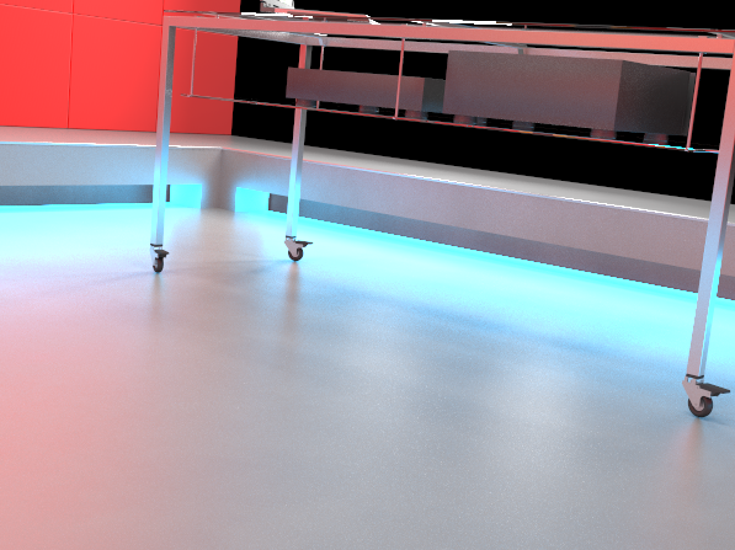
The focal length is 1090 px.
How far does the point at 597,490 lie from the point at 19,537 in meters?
0.79

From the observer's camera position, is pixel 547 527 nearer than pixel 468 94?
Yes

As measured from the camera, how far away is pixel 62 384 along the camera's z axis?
5.98 feet

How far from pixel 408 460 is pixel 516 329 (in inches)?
42.6

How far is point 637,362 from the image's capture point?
2.40 meters

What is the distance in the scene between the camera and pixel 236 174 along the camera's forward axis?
4.46m

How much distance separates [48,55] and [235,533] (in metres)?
3.85

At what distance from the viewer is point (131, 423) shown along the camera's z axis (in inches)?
65.1

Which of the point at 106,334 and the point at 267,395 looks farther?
the point at 106,334

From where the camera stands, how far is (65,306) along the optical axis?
7.92 feet

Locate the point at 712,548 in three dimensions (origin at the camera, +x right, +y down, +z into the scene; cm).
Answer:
(44, 35, 138)

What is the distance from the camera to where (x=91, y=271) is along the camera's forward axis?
2.87 metres

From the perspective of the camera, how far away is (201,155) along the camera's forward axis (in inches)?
174

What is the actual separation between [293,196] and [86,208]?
118cm

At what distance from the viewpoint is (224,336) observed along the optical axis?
2.28 metres

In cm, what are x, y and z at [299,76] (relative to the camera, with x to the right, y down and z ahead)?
(-17, -50, 276)

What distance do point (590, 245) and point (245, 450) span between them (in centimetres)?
211

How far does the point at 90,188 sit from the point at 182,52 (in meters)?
1.26

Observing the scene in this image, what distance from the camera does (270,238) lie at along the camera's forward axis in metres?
3.80

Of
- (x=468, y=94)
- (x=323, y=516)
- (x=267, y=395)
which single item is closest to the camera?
(x=323, y=516)

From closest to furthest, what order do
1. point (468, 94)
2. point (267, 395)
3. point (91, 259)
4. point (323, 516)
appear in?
point (323, 516), point (267, 395), point (468, 94), point (91, 259)

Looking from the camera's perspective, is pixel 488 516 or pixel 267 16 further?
pixel 267 16

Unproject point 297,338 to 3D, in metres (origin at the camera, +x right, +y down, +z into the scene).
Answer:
(-0.15, 0.14, 2.32)
